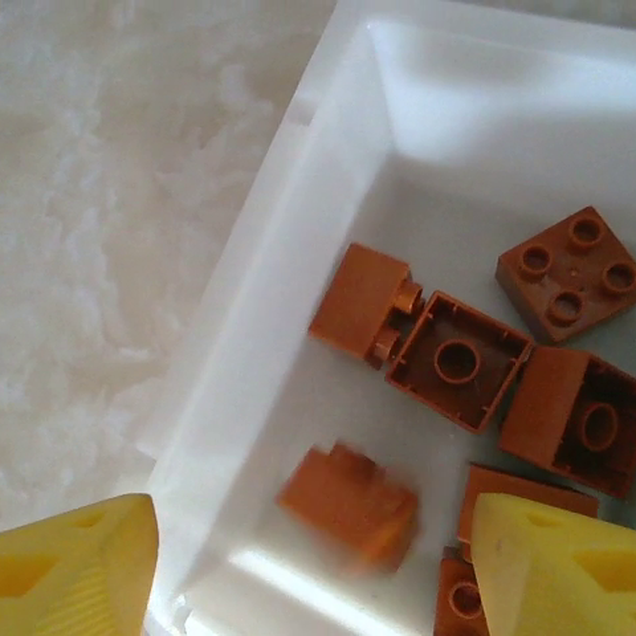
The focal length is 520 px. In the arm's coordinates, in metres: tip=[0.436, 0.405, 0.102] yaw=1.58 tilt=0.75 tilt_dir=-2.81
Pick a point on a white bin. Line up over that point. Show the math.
White bin: at (448, 129)
Going straight down, the gripper lands at: (373, 497)
Offset right in the image ≈ 0.029 m
Offset up in the image ≈ 0.101 m
Image right, in the arm's axes = (cos(yaw), sin(yaw)) = (cos(1.58), sin(1.58)) = (-0.009, 1.000)
Image up, in the arm's axes = (-sin(yaw), cos(yaw)) = (-1.000, -0.009)
Move = offset right × image right + offset up × image up = 0.029 × (-0.009, 1.000) + 0.101 × (-1.000, -0.009) = (-0.101, 0.028) m
Target = tip + move = (0.436, 0.405) + (-0.101, 0.028) = (0.335, 0.433) m
Length of the move = √((-0.101)² + 0.028²) = 0.105 m
Lined up to begin with (within 0.02 m)? 0.105 ≥ 0.02, so no
